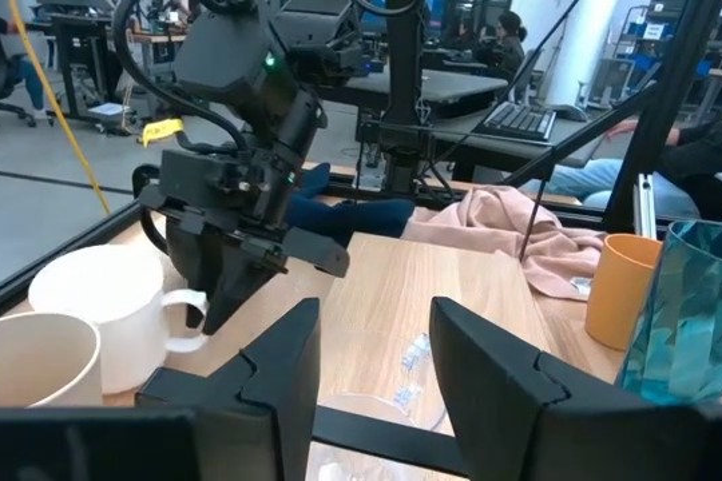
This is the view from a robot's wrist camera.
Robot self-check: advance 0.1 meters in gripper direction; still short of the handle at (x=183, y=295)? yes
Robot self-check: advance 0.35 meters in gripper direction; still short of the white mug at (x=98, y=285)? no
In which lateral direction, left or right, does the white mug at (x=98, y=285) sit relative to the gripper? left
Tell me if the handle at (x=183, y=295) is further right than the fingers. no
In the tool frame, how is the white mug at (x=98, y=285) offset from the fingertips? left: 0.189 meters; down: 0.082 meters; forward: 0.193 meters
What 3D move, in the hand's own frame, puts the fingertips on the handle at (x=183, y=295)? left: 0.129 meters; down: 0.095 meters; forward: 0.202 meters
